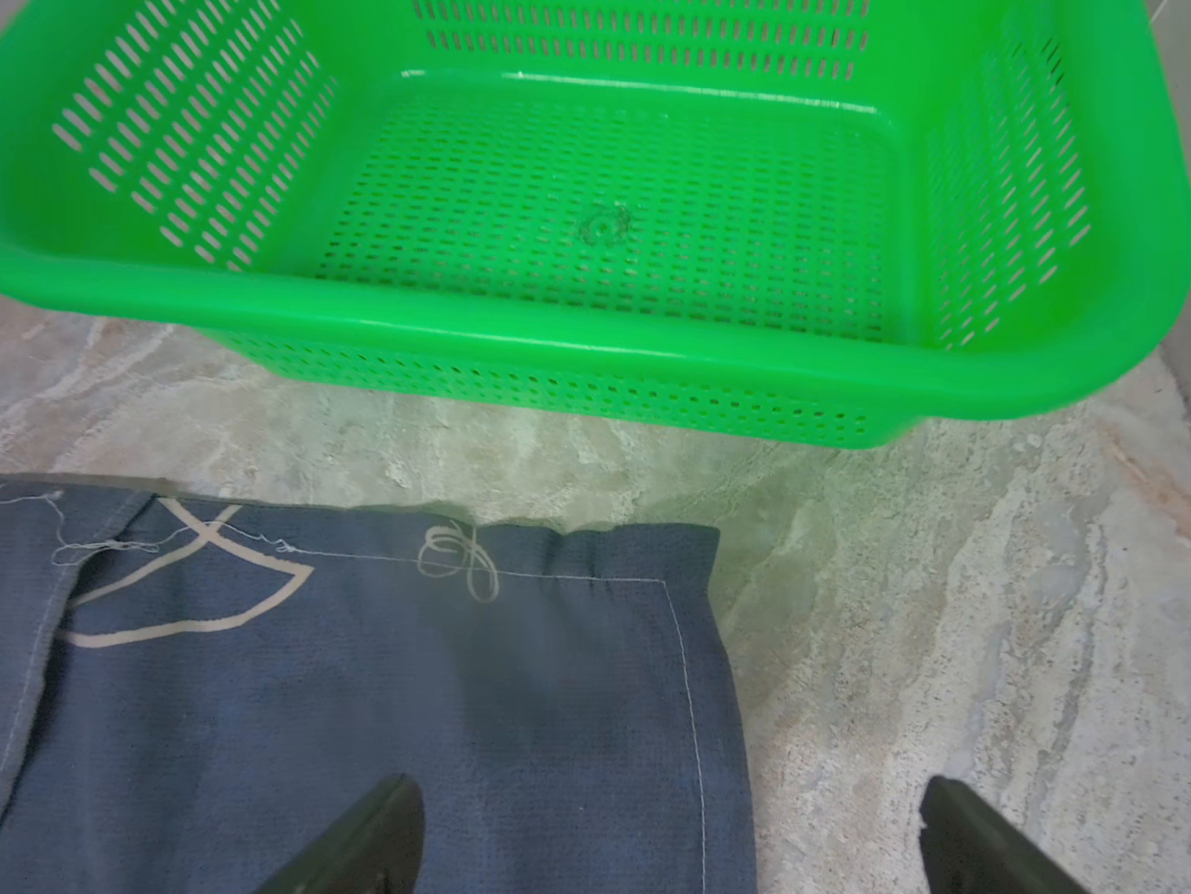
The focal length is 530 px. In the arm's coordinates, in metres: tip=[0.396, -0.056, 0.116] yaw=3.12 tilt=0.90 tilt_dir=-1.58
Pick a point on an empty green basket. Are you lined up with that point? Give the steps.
Empty green basket: at (591, 335)
Going straight down, the gripper lands at: (682, 774)
Gap right in the picture ≈ -0.022 m
Gap up in the picture ≈ 0.096 m
Picture right, in the arm's axes = (cos(yaw), sin(yaw)) = (cos(3.12), sin(3.12)) = (-1.000, 0.022)
Picture up, in the arm's axes = (-sin(yaw), cos(yaw)) = (-0.022, -1.000)
Move = gap right × picture right + gap up × picture up = -0.022 × (-1.000, 0.022) + 0.096 × (-0.022, -1.000) = (0.020, -0.096) m
Target = tip + move = (0.396, -0.056) + (0.020, -0.096) = (0.416, -0.152) m
Length of the move = √(0.020² + (-0.096)²) = 0.098 m
Lined up (within 0.02 m)? 0.098 ≥ 0.02, so no
